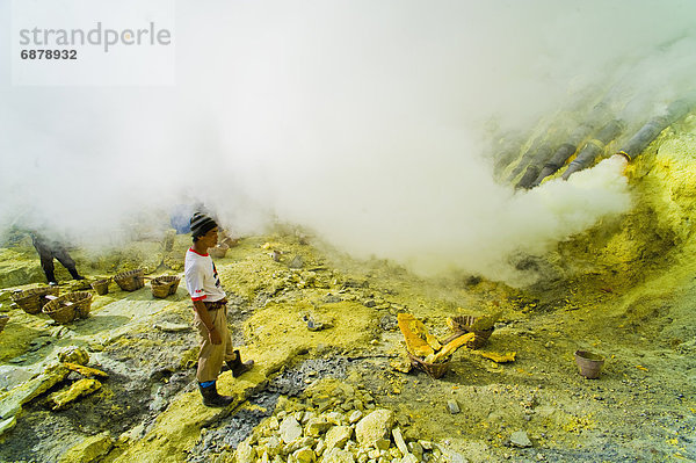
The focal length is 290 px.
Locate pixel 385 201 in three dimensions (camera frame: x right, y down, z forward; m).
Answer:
(0.93, -0.75, 7.14)

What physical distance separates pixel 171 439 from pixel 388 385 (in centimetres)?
200

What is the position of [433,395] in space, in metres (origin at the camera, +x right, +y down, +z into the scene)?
(0.87, 1.66, 2.93)

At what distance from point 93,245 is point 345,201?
253 inches

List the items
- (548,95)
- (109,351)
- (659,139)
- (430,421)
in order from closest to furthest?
(430,421) < (109,351) < (659,139) < (548,95)

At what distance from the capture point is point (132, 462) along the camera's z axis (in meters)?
2.25

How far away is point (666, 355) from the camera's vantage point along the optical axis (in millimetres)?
3459

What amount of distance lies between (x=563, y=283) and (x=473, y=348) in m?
2.78

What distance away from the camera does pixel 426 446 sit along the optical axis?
2197mm

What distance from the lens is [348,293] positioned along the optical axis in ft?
18.7

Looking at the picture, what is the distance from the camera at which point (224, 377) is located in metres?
3.18

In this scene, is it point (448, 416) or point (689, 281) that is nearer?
point (448, 416)

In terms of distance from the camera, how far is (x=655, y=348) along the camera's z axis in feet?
11.9

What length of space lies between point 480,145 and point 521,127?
1.28 m

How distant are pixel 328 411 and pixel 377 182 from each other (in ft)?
18.7

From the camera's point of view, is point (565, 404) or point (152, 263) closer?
point (565, 404)

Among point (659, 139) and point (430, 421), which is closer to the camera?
point (430, 421)

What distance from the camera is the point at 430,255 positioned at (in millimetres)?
6426

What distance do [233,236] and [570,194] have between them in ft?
27.6

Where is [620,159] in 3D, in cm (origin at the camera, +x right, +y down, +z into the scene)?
(499, -132, 529)

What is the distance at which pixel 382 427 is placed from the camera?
2244 mm

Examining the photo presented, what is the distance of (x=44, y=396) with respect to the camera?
2789 millimetres

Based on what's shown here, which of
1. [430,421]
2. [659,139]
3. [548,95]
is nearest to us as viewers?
[430,421]
